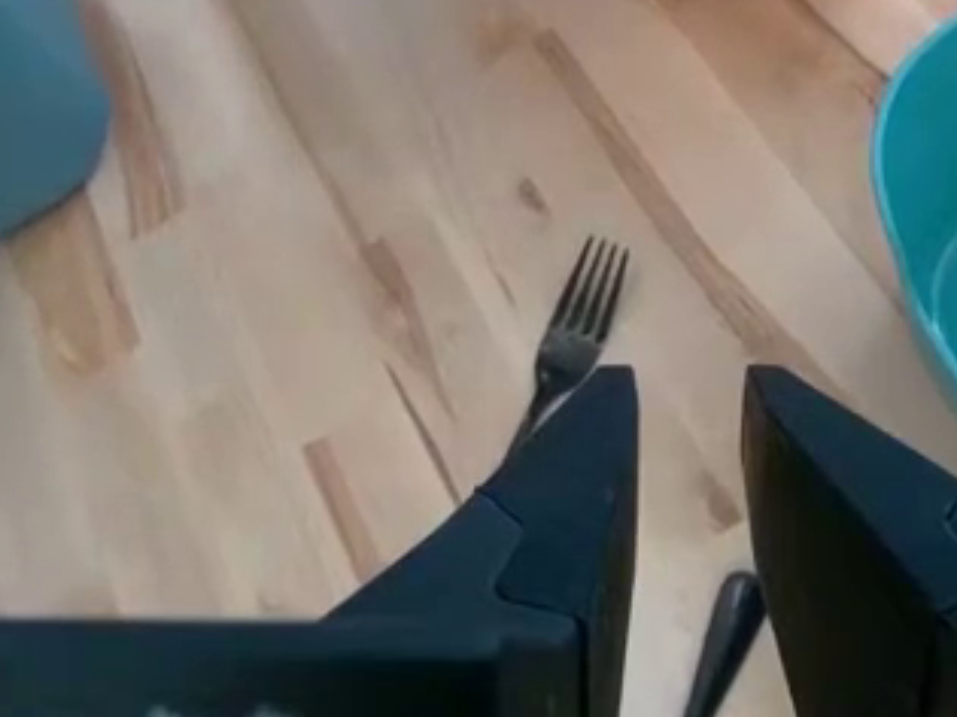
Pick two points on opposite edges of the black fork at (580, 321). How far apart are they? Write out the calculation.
Real size ~ 7.1 cm
Edges: (545, 412), (612, 243)
Size in pixels = sqrt((612 - 545)**2 + (412 - 243)**2) = 182 px
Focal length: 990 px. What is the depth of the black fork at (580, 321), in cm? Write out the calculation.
Depth = focal length * real size / size in pixels = 990 * 7.1 / 182 = 38.6 cm
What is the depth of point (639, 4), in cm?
43.3
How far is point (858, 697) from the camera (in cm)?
7.4
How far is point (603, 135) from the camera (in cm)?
41.1
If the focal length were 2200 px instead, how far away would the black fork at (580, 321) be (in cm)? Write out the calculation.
Depth = focal length * real size / size in pixels = 2200 * 7.1 / 182 = 85.8 cm
